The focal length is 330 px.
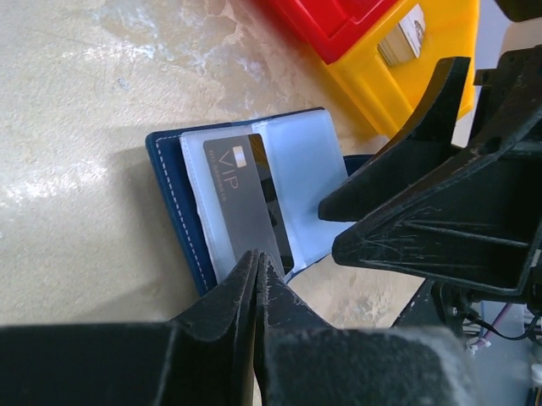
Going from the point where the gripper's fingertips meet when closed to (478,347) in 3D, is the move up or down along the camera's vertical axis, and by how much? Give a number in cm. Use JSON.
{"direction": "down", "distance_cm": 16.5}

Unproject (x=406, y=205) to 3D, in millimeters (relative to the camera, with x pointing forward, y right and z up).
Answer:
(145, 57, 0)

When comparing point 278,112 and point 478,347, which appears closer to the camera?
point 278,112

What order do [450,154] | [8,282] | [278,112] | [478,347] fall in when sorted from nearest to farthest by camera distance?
[8,282], [450,154], [278,112], [478,347]

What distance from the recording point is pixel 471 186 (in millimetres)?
141

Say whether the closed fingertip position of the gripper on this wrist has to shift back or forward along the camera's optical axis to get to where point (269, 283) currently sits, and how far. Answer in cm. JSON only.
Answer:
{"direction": "back", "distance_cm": 4.4}

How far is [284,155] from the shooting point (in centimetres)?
20.5

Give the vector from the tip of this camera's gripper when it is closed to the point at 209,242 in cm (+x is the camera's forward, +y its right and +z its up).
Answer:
(0.5, -2.3, 0.7)

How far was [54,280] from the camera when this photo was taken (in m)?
0.13

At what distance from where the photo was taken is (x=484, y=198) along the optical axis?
0.14 meters

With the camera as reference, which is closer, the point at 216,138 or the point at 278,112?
the point at 216,138

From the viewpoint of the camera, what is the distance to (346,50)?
0.700 ft

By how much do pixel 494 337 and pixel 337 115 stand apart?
0.46 m

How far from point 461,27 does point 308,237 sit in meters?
0.26

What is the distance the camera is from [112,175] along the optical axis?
0.14 metres

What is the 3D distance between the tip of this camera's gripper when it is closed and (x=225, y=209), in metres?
0.03

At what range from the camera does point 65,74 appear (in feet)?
0.44

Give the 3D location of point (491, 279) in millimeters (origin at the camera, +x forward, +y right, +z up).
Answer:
(147, 97, -33)

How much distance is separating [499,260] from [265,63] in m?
0.17

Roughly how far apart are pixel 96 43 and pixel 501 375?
66.3 centimetres

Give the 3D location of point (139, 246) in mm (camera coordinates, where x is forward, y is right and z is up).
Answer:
(150, -63, -19)

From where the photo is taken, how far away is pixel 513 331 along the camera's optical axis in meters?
0.57

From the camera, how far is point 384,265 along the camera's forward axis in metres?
0.15

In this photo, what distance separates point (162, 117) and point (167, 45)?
0.128 feet

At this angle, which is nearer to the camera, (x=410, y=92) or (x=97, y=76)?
(x=97, y=76)

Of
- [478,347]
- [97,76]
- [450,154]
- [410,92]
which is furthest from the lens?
[478,347]
